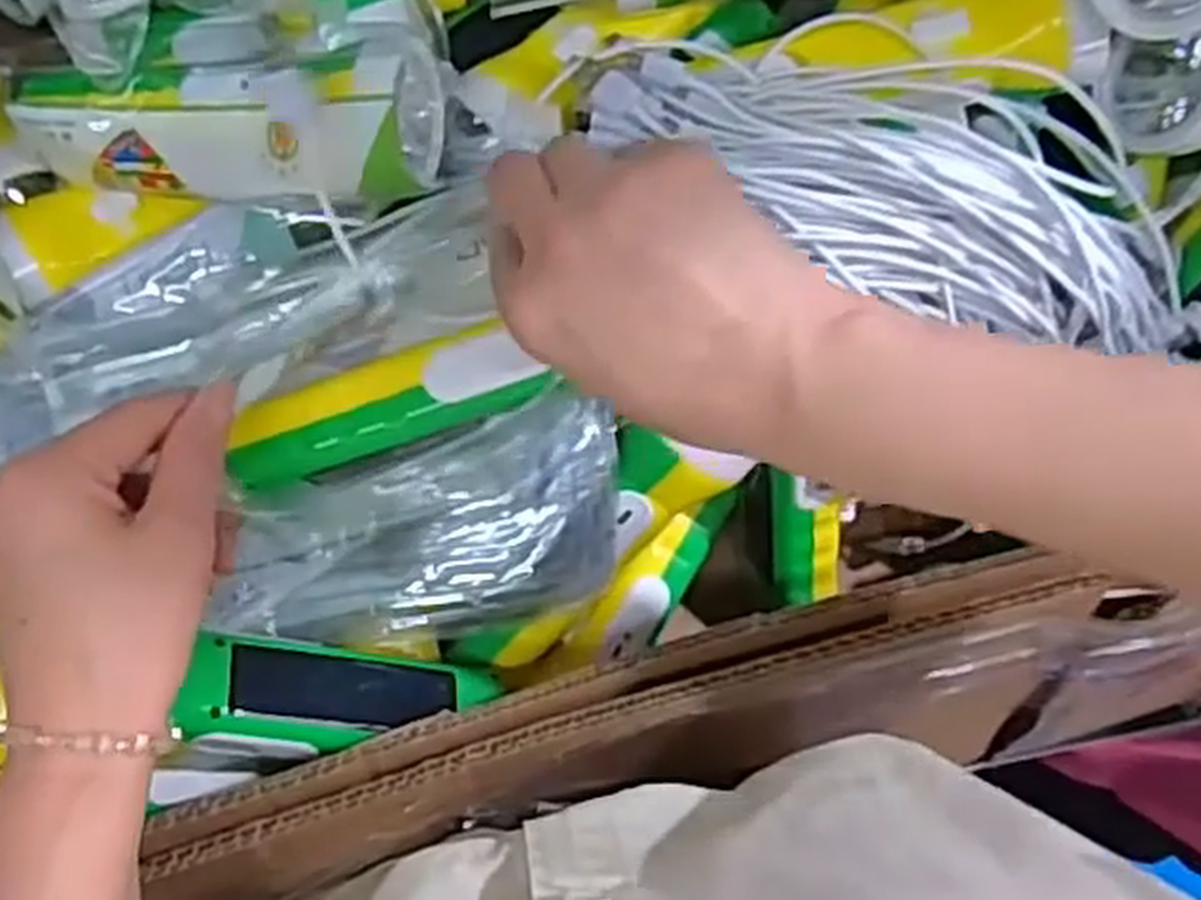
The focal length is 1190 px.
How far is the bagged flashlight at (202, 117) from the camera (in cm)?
44.9
